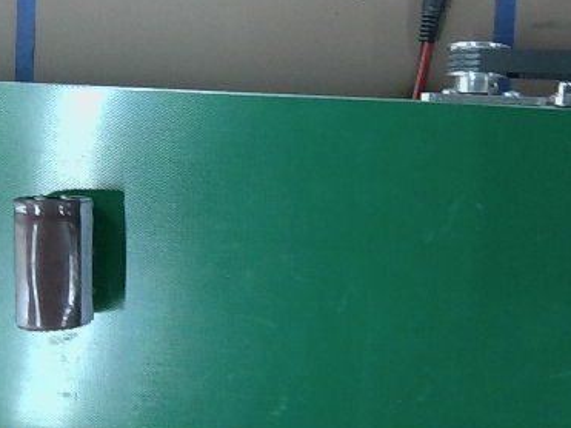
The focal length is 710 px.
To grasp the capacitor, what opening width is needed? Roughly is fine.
Around 3 cm.
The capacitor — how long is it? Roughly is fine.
Around 5 cm.
